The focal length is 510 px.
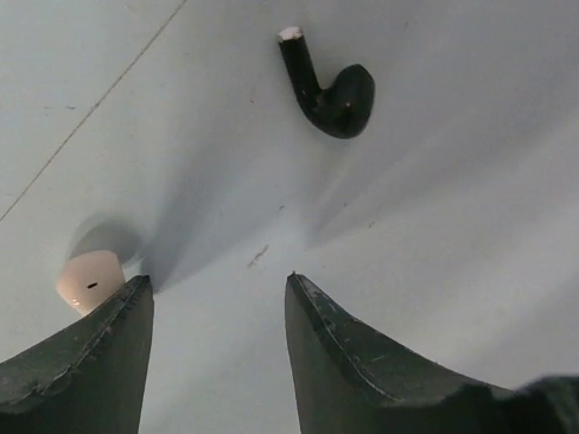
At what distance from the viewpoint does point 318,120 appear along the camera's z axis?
132 mm

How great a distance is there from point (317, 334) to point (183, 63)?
0.068 m

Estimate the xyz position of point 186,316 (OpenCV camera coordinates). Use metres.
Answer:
(-0.033, 0.031, 0.158)

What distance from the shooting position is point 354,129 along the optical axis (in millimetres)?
133

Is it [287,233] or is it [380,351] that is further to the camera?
[287,233]

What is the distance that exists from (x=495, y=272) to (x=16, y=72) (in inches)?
6.97

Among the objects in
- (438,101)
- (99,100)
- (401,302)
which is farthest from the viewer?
(401,302)

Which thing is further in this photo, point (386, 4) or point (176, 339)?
point (176, 339)

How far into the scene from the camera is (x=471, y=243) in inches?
7.51

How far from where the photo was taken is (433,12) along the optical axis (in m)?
0.136

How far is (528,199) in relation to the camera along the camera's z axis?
190 millimetres

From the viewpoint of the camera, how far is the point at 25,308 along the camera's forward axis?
0.442 ft

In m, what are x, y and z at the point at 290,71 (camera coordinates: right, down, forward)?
(0.000, -0.035, 0.126)

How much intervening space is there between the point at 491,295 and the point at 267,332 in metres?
0.094

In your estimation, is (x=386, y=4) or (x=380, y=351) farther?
(x=386, y=4)

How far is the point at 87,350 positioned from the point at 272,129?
0.247 ft

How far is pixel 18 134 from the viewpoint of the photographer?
0.362 feet

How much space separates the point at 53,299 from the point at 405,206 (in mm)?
111

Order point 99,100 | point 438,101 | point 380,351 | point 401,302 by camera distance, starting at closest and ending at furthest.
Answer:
point 380,351
point 99,100
point 438,101
point 401,302

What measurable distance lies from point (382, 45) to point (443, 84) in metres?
0.024

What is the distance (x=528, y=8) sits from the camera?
147 mm

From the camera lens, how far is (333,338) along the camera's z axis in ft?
0.316

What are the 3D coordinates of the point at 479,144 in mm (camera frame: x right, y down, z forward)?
(58, -22, 167)
